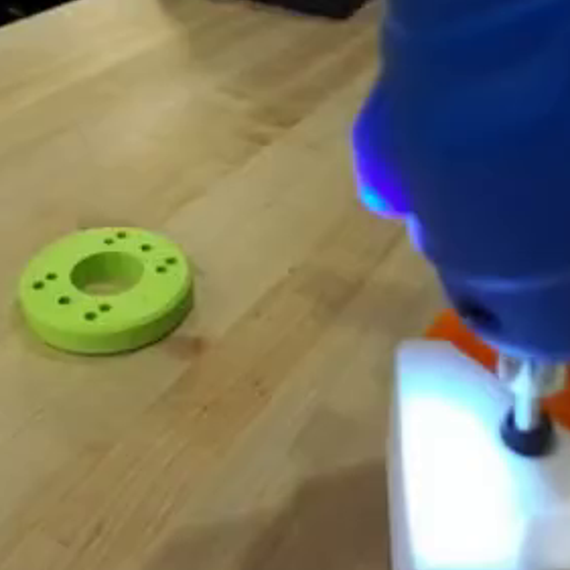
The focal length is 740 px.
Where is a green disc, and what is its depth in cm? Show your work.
Pixel: (106, 285)
Opposite edges: (19, 291), (191, 291)
Span in pixels = 191 − 19 = 172 px
Physical span ≈ 8.8 cm
Distance from the camera = focal length × physical span ÷ span in pixels = 740 × 8.8 ÷ 172 = 37.9 cm
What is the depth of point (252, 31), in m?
0.740
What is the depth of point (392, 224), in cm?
49.9
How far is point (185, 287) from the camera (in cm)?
40.2
